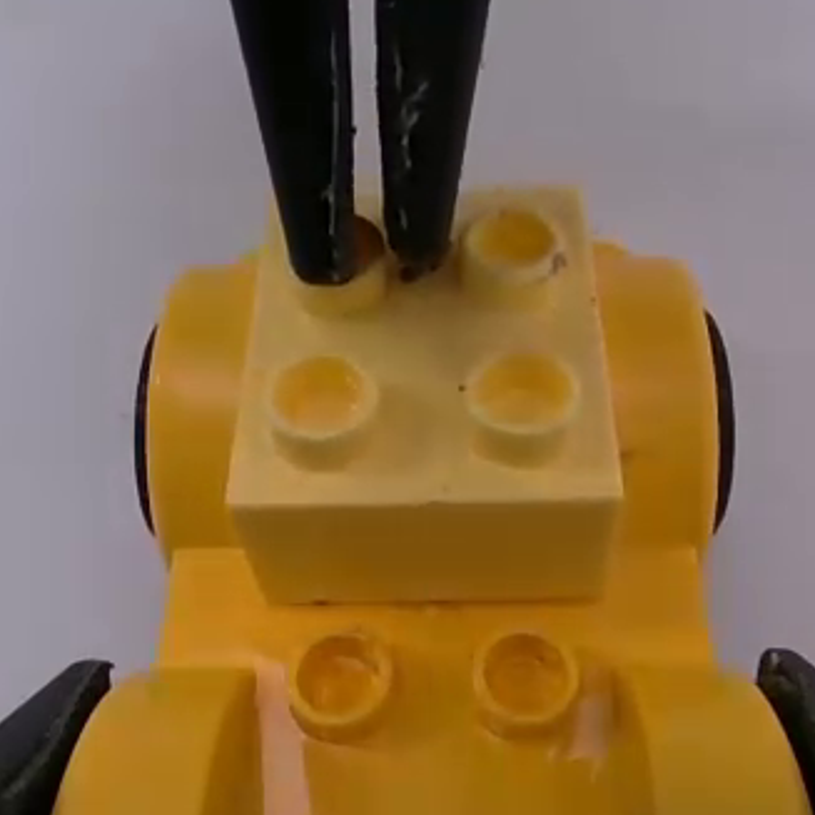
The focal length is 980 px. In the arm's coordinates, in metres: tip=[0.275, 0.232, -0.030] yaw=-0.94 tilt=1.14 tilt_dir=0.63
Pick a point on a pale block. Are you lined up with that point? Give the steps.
Pale block: at (429, 534)
Going straight down, the gripper lands at: (439, 713)
Offset right in the picture ≈ 0.000 m
Offset up in the picture ≈ 0.006 m
Picture right, in the arm's axes = (cos(yaw), sin(yaw)) = (cos(-0.94), sin(-0.94)) = (0.590, -0.808)
Picture up, in the arm's axes = (-sin(yaw), cos(yaw)) = (0.808, 0.590)
Move = offset right × picture right + offset up × picture up = 0.000 × (0.590, -0.808) + 0.006 × (0.808, 0.590) = (0.005, 0.004) m
Target = tip + move = (0.275, 0.232) + (0.005, 0.004) = (0.280, 0.236) m
Length of the move = √(0.005² + 0.004²) = 0.006 m
Lined up (within 0.02 m)? 0.006 < 0.02, so yes
